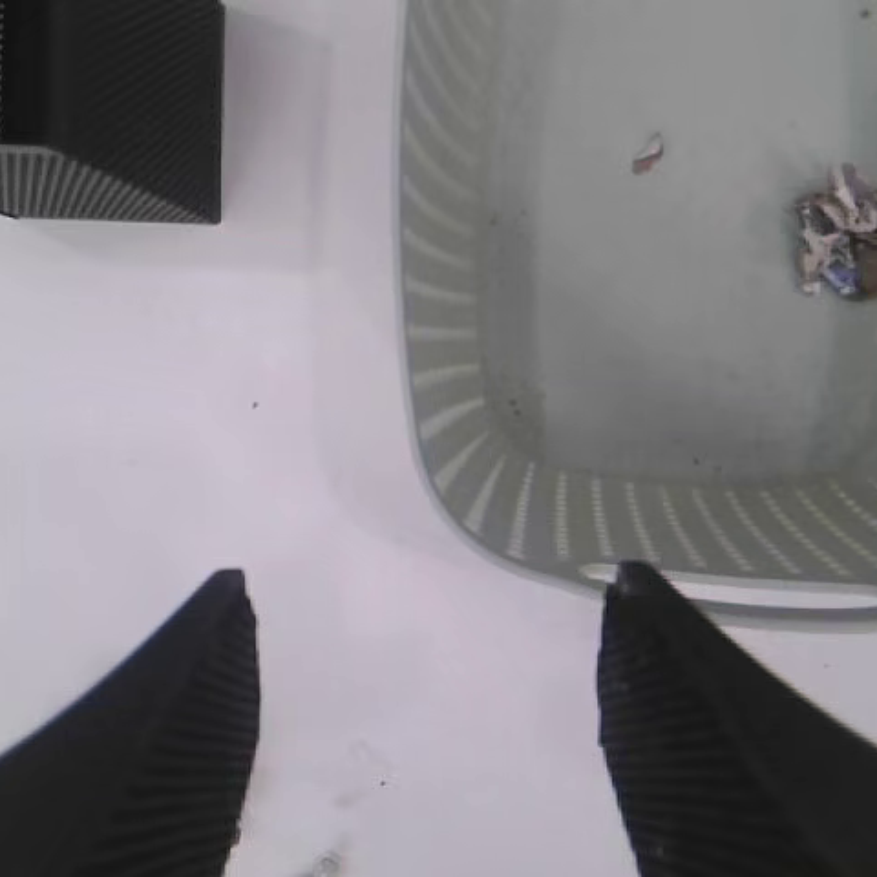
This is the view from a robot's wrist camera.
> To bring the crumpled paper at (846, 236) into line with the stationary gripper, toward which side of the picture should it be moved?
left
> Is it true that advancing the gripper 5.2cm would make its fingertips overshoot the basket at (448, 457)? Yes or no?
no
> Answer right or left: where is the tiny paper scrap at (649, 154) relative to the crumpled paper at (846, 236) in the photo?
left
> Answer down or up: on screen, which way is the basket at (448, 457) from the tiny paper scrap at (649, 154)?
down
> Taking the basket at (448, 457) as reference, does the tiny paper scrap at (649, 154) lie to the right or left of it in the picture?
right
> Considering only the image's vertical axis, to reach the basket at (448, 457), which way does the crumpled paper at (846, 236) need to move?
down
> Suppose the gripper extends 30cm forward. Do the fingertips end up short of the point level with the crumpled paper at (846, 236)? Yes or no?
no
